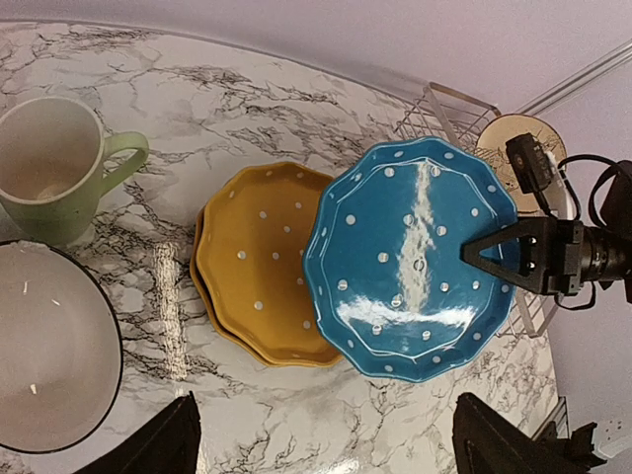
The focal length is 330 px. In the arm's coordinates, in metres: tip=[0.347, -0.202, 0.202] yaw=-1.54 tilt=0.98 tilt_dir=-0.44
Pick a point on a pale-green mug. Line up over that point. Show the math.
Pale-green mug: pixel (55, 148)
Where the gripper would land: (195, 389)
Offset right in the image ≈ -0.146 m
Offset up in the image ≈ 0.154 m
Image right, in the arm's axes = (cos(yaw), sin(yaw)) = (cos(-1.54), sin(-1.54)) = (0.031, -1.000)
Image up, in the arm's axes = (-sin(yaw), cos(yaw)) = (1.000, 0.031)
Move = offset right × image right + offset up × image up = -0.146 × (0.031, -1.000) + 0.154 × (1.000, 0.031) = (0.149, 0.151) m
New position = tip + move = (0.347, -0.202) + (0.149, 0.151) = (0.496, -0.051) m
Length of the move = √(0.149² + 0.151²) = 0.212 m
Lined up already (within 0.02 m)? 0.212 ≥ 0.02, so no
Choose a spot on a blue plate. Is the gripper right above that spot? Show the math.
Blue plate: pixel (409, 311)
Where the gripper would land: (195, 389)
Offset right in the image ≈ 0.141 m
Offset up in the image ≈ 0.063 m
Image right, in the arm's axes = (cos(yaw), sin(yaw)) = (cos(-1.54), sin(-1.54)) = (0.031, -1.000)
Image up, in the arm's axes = (-sin(yaw), cos(yaw)) = (1.000, 0.031)
Move = offset right × image right + offset up × image up = 0.141 × (0.031, -1.000) + 0.063 × (1.000, 0.031) = (0.067, -0.139) m
New position = tip + move = (0.347, -0.202) + (0.067, -0.139) = (0.414, -0.341) m
Length of the move = √(0.067² + (-0.139)²) = 0.154 m
Lined up (within 0.02 m)? 0.154 ≥ 0.02, so no
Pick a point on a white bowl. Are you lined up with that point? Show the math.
White bowl: pixel (60, 335)
Where the gripper would land: (195, 389)
Offset right in the image ≈ -0.115 m
Offset up in the image ≈ 0.028 m
Image right, in the arm's axes = (cos(yaw), sin(yaw)) = (cos(-1.54), sin(-1.54)) = (0.031, -1.000)
Image up, in the arm's axes = (-sin(yaw), cos(yaw)) = (1.000, 0.031)
Move = offset right × image right + offset up × image up = -0.115 × (0.031, -1.000) + 0.028 × (1.000, 0.031) = (0.024, 0.116) m
New position = tip + move = (0.347, -0.202) + (0.024, 0.116) = (0.371, -0.086) m
Length of the move = √(0.024² + 0.116²) = 0.118 m
Lined up (within 0.02 m)? 0.118 ≥ 0.02, so no
